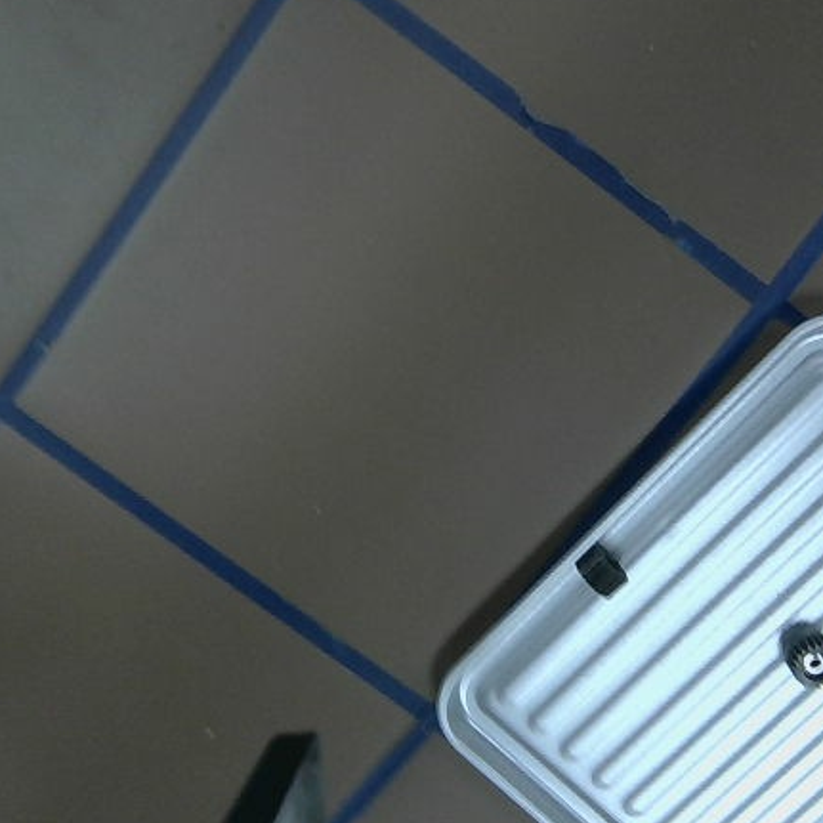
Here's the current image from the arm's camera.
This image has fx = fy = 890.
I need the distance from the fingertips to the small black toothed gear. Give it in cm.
26.1 cm.
